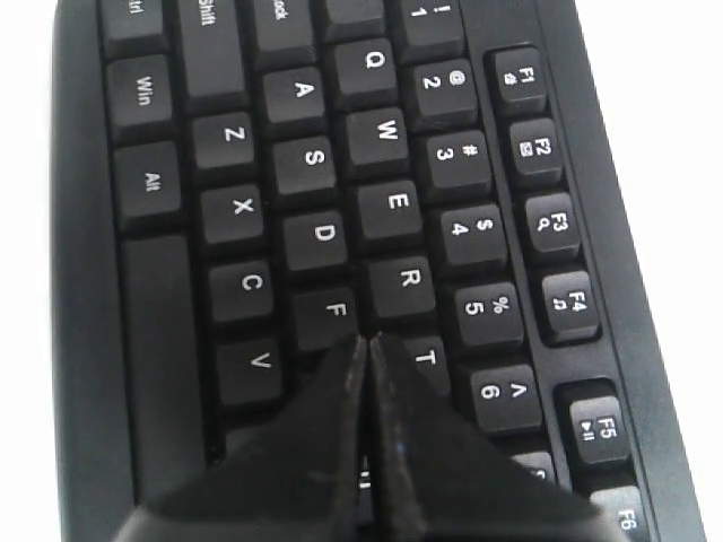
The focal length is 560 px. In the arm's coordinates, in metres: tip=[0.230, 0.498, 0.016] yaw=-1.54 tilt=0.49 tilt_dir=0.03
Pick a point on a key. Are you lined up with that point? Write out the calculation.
Key: at (139, 85)
Going straight down, the gripper lands at: (366, 399)
Gap right in the picture ≈ -0.059 m
Gap up in the picture ≈ 0.077 m
Picture right, in the arm's axes = (cos(yaw), sin(yaw)) = (cos(-1.54), sin(-1.54)) = (0.031, -1.000)
Picture up, in the arm's axes = (-sin(yaw), cos(yaw)) = (1.000, 0.031)
Move = gap right * picture right + gap up * picture up = -0.059 * (0.031, -1.000) + 0.077 * (1.000, 0.031) = (0.075, 0.061) m
Target = tip + move = (0.230, 0.498) + (0.075, 0.061) = (0.305, 0.559) m
Distance to move = sqrt(0.075^2 + 0.061^2) = 0.097 m
Lined up (within 0.02 m)? 0.097 >= 0.02, so no
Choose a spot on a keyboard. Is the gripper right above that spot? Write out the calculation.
Keyboard: at (289, 175)
Going straight down, the gripper lands at: (366, 399)
Gap right in the picture ≈ -0.019 m
Gap up in the picture ≈ 0.054 m
Picture right, in the arm's axes = (cos(yaw), sin(yaw)) = (cos(-1.54), sin(-1.54)) = (0.031, -1.000)
Picture up, in the arm's axes = (-sin(yaw), cos(yaw)) = (1.000, 0.031)
Move = gap right * picture right + gap up * picture up = -0.019 * (0.031, -1.000) + 0.054 * (1.000, 0.031) = (0.053, 0.021) m
Target = tip + move = (0.230, 0.498) + (0.053, 0.021) = (0.283, 0.519) m
Distance to move = sqrt(0.053^2 + 0.021^2) = 0.057 m
Lined up (within 0.02 m)? 0.057 >= 0.02, so no
